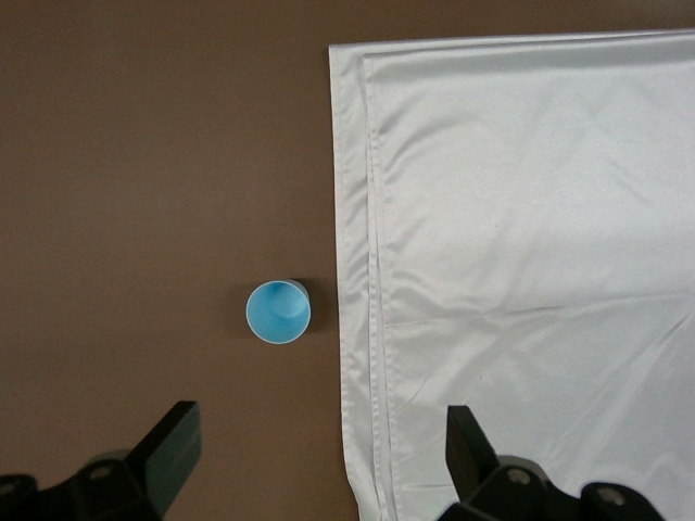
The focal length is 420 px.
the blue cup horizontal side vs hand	left
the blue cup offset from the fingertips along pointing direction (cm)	42
